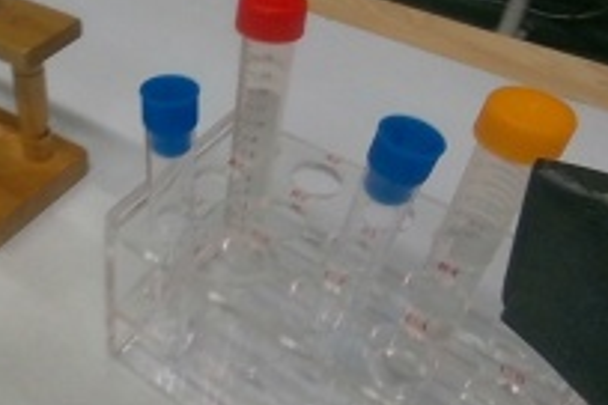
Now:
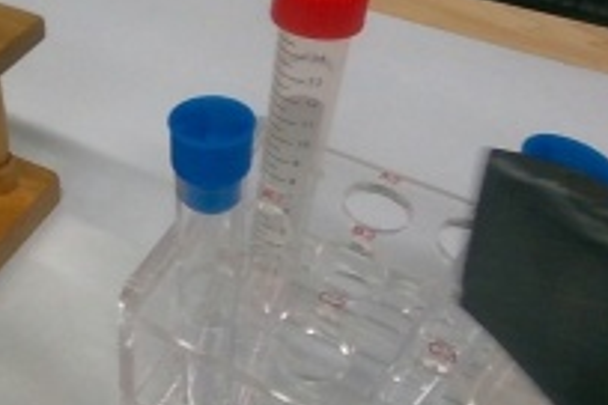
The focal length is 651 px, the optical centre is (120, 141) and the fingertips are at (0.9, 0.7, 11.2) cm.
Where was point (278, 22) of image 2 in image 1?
[239, 29]
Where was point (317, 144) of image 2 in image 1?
[275, 127]
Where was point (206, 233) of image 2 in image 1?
[171, 177]
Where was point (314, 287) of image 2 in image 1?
[254, 230]
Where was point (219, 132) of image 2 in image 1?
[175, 97]
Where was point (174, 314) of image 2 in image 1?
[145, 237]
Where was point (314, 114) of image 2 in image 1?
[267, 102]
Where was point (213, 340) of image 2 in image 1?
[171, 256]
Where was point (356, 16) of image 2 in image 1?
[296, 26]
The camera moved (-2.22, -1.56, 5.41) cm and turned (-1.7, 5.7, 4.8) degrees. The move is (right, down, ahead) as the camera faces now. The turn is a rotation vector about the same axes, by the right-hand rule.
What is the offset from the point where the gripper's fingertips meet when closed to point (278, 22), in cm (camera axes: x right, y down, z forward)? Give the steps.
Same point in image 1: (239, 29)
Lens distortion: small
Corrected for the turn = (239, 29) rotated by (1.7, -5.7, -4.8) degrees = (163, 4)
Shift in x = 163 - 278 = -115 px
Pixels from centre = 163 - 120 = 43 px
Depth = (focal length × move right - pixels from centre × move ahead) / shift = (651 × (-2.22) - 43 × 5.41) / (-115) = (-1445.22 - 232.63) / (-115) = -1677.85 / (-115) = 14.6 cm
Right of the camera = (x - centre x) × depth / focal length = (278 - 120) × 14.6 / 651 = 3.5 cm
Down from the camera = (y - centre y) × depth / focal length = (22 - 141) × 14.6 / 651 = -2.7 cm
Offset = (right, down, depth) - fingertips = (3.5, -2.7, 14.6) - (0.9, 0.7, 11.2) = (2.6, -3.4, 3.4) cm
If I closed now, would that point be between the fingertips? no
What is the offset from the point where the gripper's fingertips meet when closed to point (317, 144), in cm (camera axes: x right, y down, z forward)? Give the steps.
Same point in image 1: (275, 127)
Lens distortion: small
Corrected for the turn = (275, 127) rotated by (1.7, -5.7, -4.8) degrees = (206, 98)
Shift in x = 206 - 317 = -111 px
Pixels from centre = 206 - 120 = 86 px
Depth = (focal length × move right - pixels from centre × move ahead) / shift = (651 × (-2.22) - 86 × 5.41) / (-111) = (-1445.22 - 465.26) / (-111) = -1910.48 / (-111) = 17.2 cm
Right of the camera = (x - centre x) × depth / focal length = (317 - 120) × 17.2 / 651 = 5.2 cm
Down from the camera = (y - centre y) × depth / focal length = (144 - 141) × 17.2 / 651 = 0.1 cm
Offset = (right, down, depth) - fingertips = (5.2, 0.1, 17.2) - (0.9, 0.7, 11.2) = (4.3, -0.6, 6.0) cm
If I closed now, would that point be between the fingertips? no
